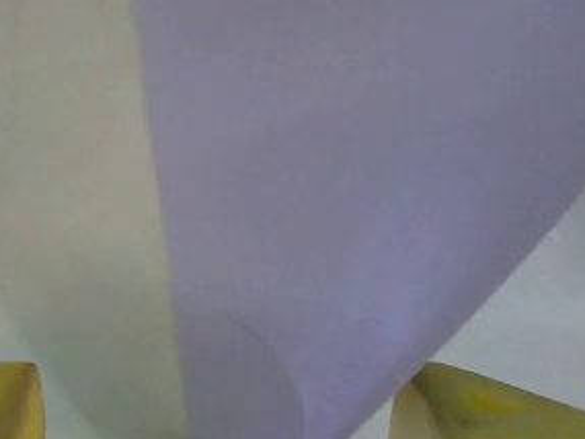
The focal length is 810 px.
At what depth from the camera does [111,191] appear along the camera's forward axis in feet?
0.547

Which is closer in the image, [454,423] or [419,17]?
[454,423]

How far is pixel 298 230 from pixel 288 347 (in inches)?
1.19

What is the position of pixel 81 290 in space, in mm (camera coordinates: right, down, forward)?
(-51, 17, 196)

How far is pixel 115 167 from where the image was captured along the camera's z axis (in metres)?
0.161

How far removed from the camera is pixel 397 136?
0.120m

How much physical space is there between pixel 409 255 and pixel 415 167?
0.017 metres

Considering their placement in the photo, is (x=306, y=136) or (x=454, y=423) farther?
(x=306, y=136)

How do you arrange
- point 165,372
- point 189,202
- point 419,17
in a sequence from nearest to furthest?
point 419,17 → point 189,202 → point 165,372

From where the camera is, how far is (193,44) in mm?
131

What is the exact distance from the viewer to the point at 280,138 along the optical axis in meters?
0.132

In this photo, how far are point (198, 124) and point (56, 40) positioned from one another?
0.035 m

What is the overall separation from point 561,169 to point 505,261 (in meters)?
0.019

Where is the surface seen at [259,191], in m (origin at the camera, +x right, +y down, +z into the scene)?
(-0.006, -0.005, 0.142)

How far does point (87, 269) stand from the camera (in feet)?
0.620

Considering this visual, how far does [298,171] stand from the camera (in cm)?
13.4

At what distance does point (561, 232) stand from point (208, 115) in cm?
5.9

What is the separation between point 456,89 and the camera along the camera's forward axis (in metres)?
0.110

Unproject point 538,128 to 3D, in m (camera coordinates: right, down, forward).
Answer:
(0.032, -0.012, 0.107)

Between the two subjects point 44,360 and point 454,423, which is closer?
point 454,423

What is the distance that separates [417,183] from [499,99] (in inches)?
0.79

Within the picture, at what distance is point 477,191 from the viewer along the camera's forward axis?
0.118 meters

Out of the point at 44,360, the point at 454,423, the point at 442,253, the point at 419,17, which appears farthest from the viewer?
the point at 44,360
